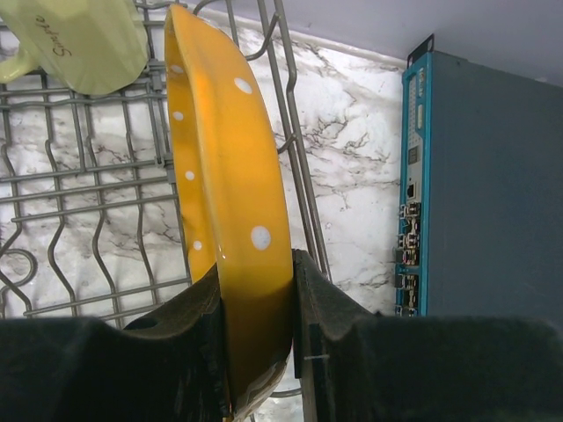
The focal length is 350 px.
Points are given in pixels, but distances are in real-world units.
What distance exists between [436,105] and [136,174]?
279 millimetres

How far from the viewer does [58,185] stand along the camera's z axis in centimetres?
26.9

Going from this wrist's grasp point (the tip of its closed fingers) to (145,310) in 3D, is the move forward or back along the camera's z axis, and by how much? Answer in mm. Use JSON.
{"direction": "forward", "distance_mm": 122}

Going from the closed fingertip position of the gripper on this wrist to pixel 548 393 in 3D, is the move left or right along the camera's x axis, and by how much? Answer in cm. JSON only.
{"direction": "right", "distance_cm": 2.9}

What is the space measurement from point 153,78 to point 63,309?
201 millimetres

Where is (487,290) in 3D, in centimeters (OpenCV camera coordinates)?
(18.7, 7.1, 31.4)

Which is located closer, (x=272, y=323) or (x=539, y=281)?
(x=272, y=323)

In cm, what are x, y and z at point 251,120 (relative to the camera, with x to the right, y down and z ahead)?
(-1.0, -2.9, 10.8)

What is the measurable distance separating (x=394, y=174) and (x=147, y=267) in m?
0.251

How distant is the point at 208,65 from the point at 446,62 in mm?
309

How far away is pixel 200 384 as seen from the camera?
2.74 inches

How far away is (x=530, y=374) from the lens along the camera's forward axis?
30 mm

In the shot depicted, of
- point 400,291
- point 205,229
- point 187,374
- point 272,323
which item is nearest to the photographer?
point 187,374

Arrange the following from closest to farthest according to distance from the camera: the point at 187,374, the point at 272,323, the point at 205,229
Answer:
the point at 187,374
the point at 272,323
the point at 205,229

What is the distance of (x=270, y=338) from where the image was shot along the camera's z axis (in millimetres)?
107

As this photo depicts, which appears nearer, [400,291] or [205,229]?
[205,229]

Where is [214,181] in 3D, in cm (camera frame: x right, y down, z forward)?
(-2.0, -0.9, 9.6)

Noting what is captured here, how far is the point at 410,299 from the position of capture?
31.4 cm

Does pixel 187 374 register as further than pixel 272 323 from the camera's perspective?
No

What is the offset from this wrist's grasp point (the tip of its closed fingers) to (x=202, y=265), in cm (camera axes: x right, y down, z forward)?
(-4.7, 1.5, 7.5)

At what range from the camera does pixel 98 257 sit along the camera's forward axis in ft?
0.891

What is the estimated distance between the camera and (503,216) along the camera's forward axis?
328mm

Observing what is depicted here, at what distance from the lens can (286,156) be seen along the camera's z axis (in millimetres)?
324

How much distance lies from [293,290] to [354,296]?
23.1 centimetres

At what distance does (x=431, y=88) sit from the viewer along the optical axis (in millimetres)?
327

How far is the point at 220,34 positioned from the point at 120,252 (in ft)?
0.695

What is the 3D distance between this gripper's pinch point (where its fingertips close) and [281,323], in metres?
0.044
